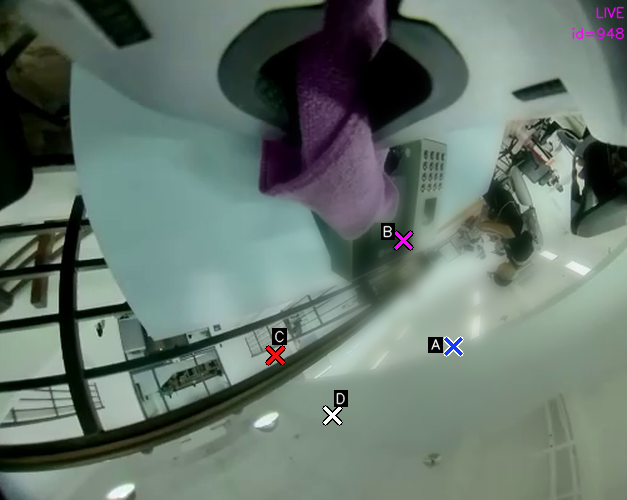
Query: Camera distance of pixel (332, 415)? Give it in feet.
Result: 10
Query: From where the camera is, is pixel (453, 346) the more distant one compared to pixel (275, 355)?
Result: no
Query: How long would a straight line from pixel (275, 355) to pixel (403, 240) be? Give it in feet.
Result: 21
